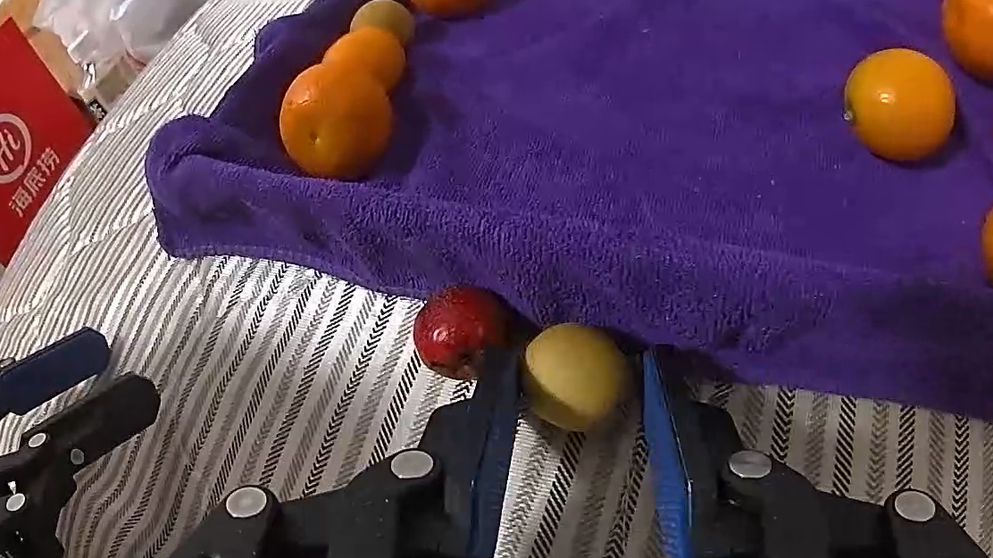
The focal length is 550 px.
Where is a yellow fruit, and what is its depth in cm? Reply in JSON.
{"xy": [575, 377], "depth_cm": 11.1}
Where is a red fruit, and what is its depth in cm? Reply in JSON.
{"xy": [459, 332], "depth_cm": 12.1}
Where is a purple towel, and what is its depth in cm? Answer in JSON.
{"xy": [660, 149], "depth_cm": 16.4}
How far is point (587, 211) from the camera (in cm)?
15.3
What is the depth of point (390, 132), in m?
0.176
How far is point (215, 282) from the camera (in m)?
0.167
